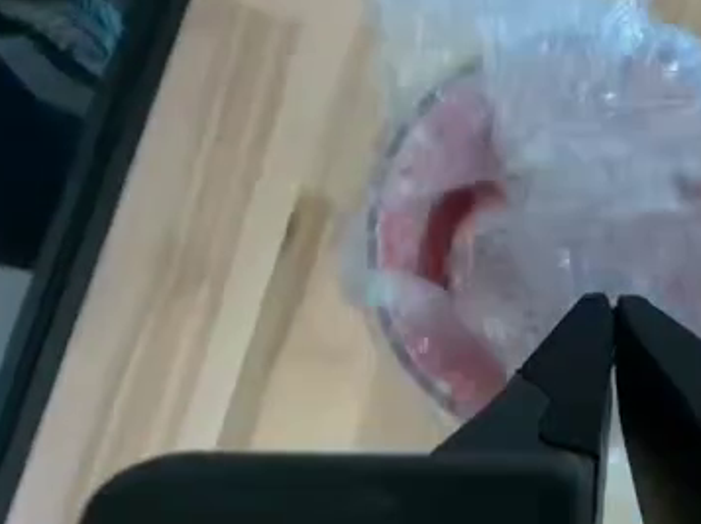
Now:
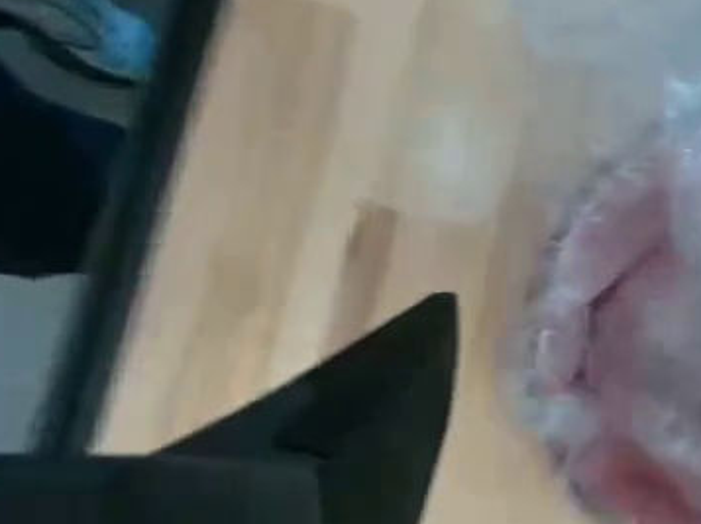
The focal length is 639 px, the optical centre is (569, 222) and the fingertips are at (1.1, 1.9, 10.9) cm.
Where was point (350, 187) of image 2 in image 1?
[287, 180]
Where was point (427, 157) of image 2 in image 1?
[359, 152]
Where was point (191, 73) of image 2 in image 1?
[153, 74]
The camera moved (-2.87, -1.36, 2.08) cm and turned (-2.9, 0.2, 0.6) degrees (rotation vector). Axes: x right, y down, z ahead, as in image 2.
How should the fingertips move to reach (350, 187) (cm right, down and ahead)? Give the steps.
In image 1: (287, 180)
Lens distortion: small
Without the rotation = (287, 180) rotated by (2.9, -0.2, -0.6) degrees = (282, 150)
Disparity in x = 282 - 350 = -68 px
Pixels from centre = 282 - 569 = -287 px
Depth = (focal length * move right - pixels from centre * move ahead) / disparity = (639 * (-2.87) - (-287) * 2.08) / (-68) = (-1833.93 - (-596.96)) / (-68) = -1236.97 / (-68) = 18.2 cm
Right of the camera = (x - centre x) * depth / focal length = (350 - 569) * 18.2 / 639 = -6.2 cm
Down from the camera = (y - centre y) * depth / focal length = (187 - 222) * 18.2 / 639 = -1.0 cm
From the fingertips = (right, down, depth) - fingertips = (-6.2, -1.0, 18.2) - (1.1, 1.9, 10.9) = (-7.3, -2.9, 7.3) cm
Between the fingers? no
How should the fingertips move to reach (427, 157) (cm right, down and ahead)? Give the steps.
In image 1: (359, 152)
Lens distortion: small
Without the rotation = (359, 152) rotated by (2.9, -0.2, -0.6) degrees = (354, 121)
Disparity in x = 354 - 427 = -73 px
Pixels from centre = 354 - 569 = -215 px
Depth = (focal length * move right - pixels from centre * move ahead) / disparity = (639 * (-2.87) - (-215) * 2.08) / (-73) = (-1833.93 - (-447.2)) / (-73) = -1386.73 / (-73) = 19.0 cm
Right of the camera = (x - centre x) * depth / focal length = (427 - 569) * 19.0 / 639 = -4.2 cm
Down from the camera = (y - centre y) * depth / focal length = (157 - 222) * 19.0 / 639 = -1.9 cm
From the fingertips = (right, down, depth) - fingertips = (-4.2, -1.9, 19.0) - (1.1, 1.9, 10.9) = (-5.3, -3.8, 8.1) cm
Between the fingers? no
